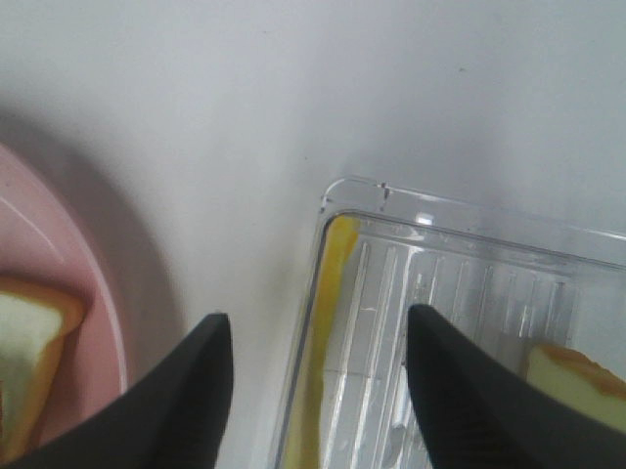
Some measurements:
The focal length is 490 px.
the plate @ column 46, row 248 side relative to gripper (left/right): left
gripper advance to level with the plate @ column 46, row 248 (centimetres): 6.6
